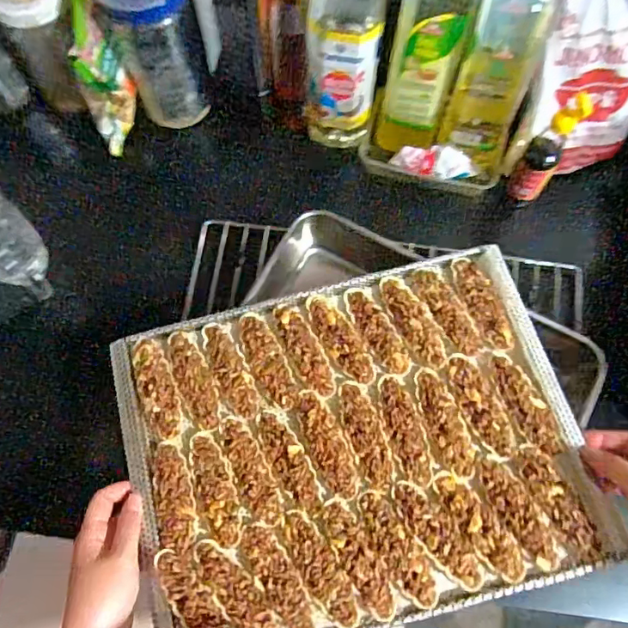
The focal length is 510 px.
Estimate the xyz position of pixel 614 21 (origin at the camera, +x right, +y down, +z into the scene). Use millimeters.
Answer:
(304, -289, 568)

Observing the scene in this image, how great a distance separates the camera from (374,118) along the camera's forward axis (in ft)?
2.220

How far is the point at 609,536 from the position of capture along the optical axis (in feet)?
1.328

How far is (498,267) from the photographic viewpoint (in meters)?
0.515

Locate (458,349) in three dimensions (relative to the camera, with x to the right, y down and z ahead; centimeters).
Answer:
(13.6, 3.6, 48.2)

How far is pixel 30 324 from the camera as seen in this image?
821 millimetres

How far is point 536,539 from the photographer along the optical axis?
402mm

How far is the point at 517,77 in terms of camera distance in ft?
1.887

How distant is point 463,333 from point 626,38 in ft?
1.176

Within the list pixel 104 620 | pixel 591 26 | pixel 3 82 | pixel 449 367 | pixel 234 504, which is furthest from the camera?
pixel 3 82

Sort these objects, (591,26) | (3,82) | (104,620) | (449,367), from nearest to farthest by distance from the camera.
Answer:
1. (104,620)
2. (449,367)
3. (591,26)
4. (3,82)

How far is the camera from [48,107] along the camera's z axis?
70.7cm

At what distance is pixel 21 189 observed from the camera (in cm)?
74.7

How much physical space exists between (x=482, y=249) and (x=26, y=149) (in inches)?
24.73

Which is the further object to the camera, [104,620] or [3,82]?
[3,82]

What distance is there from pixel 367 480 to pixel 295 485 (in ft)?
0.208

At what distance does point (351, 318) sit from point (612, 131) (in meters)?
0.406

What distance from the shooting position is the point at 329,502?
1.395 feet

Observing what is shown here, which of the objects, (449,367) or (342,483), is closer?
(342,483)

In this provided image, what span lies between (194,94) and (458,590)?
0.629m

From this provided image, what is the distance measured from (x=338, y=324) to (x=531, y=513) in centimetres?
23.6

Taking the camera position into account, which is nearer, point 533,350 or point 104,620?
point 104,620

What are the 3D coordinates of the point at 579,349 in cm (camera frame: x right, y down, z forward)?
(27.0, 3.9, 52.1)
